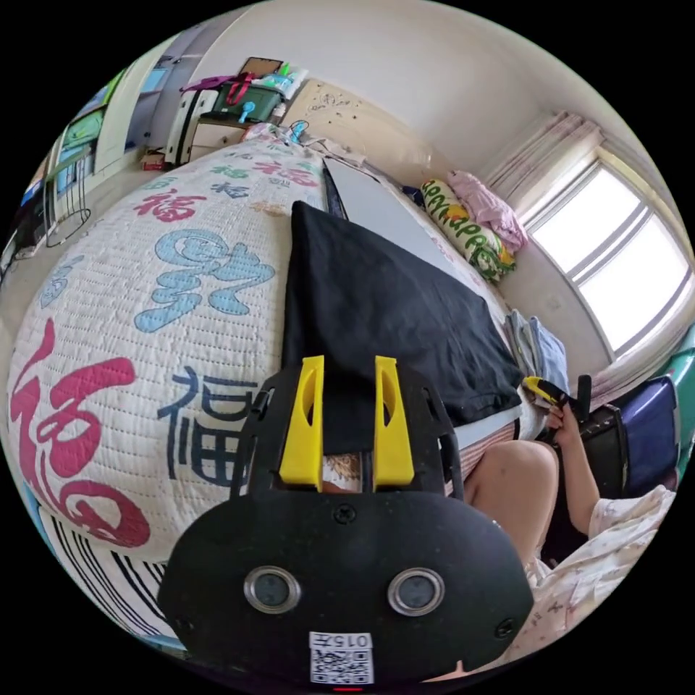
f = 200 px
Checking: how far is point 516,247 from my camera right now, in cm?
118.4cm
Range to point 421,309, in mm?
337mm
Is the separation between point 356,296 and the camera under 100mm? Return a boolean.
False
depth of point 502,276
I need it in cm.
141.3cm
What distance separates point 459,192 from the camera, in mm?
1223mm
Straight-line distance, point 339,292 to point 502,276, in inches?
73.7in
